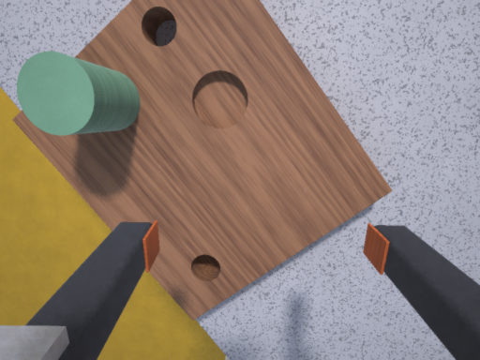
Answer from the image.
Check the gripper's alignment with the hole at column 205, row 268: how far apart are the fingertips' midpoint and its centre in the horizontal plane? About 8 centimetres.
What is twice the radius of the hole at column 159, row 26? About 2 centimetres.
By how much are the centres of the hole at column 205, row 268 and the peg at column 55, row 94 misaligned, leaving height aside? About 14 centimetres.
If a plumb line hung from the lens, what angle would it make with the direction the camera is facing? About 13°.
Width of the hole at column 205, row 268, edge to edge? About 2 centimetres.
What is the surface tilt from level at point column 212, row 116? About 0°.
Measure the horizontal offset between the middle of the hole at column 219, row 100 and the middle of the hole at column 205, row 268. About 13 centimetres.
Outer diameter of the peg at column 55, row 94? About 4 centimetres.
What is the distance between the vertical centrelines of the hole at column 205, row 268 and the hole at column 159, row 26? About 17 centimetres.
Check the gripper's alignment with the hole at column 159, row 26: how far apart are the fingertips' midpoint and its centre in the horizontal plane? About 12 centimetres.
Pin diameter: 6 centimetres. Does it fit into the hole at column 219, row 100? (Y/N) N.
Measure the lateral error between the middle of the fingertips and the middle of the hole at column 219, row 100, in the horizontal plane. About 6 centimetres.
